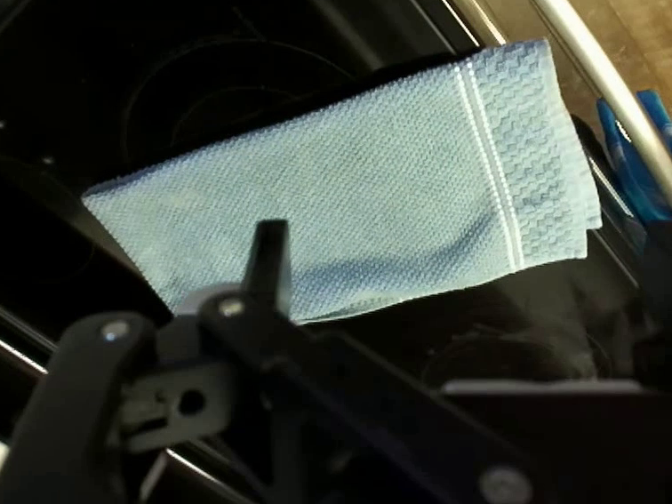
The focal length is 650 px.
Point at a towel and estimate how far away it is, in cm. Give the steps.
Location: (426, 180)
Edges: (148, 281), (577, 139)
Apparent size = √((577 − 148)² + (281 − 139)²) = 452 px
Real size ≈ 38.4 cm
Depth = focal length × real size ÷ apparent size = 650 × 38.4 ÷ 452 = 55.2 cm
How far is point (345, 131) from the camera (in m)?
0.482
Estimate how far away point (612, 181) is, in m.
0.570
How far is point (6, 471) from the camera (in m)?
0.079
